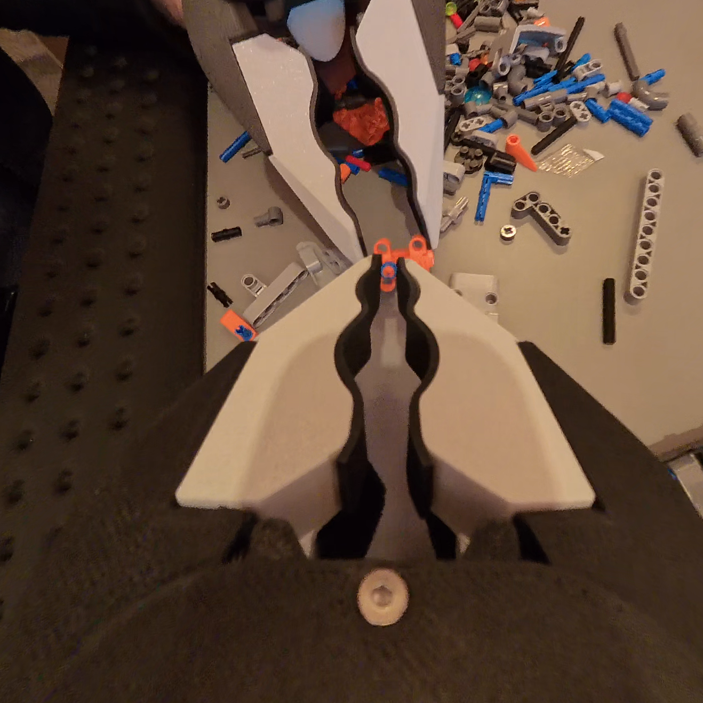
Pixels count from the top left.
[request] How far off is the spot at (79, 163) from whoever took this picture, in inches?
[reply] 10.2
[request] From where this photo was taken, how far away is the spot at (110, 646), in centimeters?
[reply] 5.2
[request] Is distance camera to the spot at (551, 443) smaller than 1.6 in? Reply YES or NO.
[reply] NO
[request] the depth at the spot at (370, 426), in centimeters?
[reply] 19.7
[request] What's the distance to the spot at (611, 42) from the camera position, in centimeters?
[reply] 22.3
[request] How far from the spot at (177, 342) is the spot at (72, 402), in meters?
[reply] 0.051
